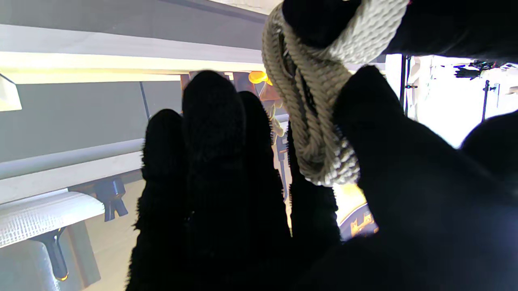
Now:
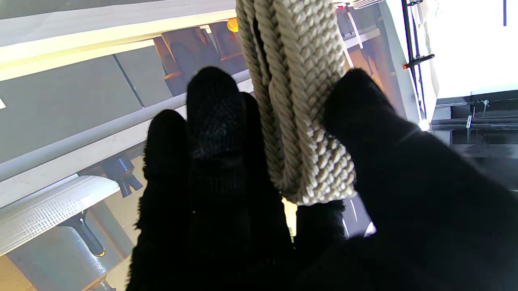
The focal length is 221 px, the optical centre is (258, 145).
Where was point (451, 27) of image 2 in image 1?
[438, 113]
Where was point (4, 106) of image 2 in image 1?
[20, 108]
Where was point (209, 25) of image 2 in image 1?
[233, 73]
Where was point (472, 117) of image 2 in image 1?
hidden
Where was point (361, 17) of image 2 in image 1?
hidden
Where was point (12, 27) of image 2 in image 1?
[55, 37]
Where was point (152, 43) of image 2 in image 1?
[178, 79]
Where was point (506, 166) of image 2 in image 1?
hidden
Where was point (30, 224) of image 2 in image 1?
[1, 233]
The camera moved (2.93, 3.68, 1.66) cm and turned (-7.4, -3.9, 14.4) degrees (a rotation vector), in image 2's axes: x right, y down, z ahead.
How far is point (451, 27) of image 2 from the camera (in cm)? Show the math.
Same point in image 1: (438, 113)
Lens distortion: small
With the camera's turn undone = (438, 113) rotated by (7.4, 3.9, -14.4) degrees = (454, 29)
Shift in x = 454 - 451 = 3 px, too small to triangulate
Depth: about 279.0 cm
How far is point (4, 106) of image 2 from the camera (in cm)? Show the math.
Same point in image 1: (20, 108)
Lens distortion: too large to triangulate
Depth: about 25.0 cm
